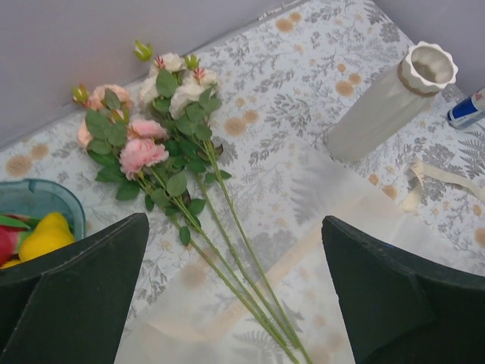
Suppose the arm on whichever side of the frame is closer handles the vase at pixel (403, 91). Is that the left-side arm?
Answer:
no
After spinning the image half a turn, is the vase on the left-hand side?
Answer:
yes
